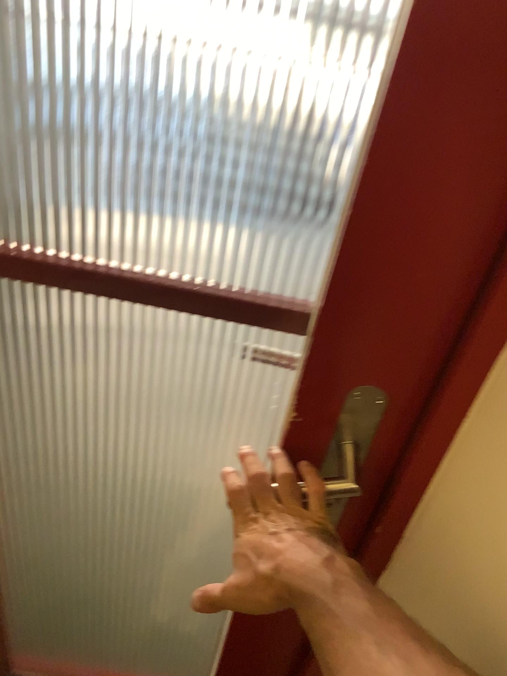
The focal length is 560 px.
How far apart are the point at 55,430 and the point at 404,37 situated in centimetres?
172

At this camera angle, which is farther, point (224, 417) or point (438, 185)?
point (224, 417)

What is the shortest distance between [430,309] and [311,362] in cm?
12

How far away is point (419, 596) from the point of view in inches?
19.8

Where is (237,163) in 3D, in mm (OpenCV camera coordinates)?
(-34, -350, 1148)

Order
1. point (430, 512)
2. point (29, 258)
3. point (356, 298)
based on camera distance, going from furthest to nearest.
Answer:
point (29, 258), point (430, 512), point (356, 298)

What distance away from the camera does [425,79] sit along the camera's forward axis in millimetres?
374

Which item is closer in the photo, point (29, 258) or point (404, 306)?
point (404, 306)

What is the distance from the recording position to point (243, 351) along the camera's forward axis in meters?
1.37

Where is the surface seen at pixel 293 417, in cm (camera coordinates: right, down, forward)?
(4, 8, 57)

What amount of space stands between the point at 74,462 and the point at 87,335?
25.5 inches

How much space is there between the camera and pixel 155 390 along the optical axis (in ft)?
6.77

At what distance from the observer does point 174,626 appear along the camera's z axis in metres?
1.36

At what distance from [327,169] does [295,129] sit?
91mm

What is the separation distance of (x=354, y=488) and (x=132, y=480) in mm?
1316

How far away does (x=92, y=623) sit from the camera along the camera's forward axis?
4.50ft

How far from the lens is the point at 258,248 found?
1.20 meters

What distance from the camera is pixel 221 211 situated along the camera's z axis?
125 cm

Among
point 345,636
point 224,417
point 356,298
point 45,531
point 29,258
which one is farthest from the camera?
point 224,417

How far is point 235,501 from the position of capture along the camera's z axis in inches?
21.2

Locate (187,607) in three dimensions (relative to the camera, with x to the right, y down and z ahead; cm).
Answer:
(-16, 63, 131)

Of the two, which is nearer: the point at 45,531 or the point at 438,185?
the point at 438,185

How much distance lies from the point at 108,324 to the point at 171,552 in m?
1.13
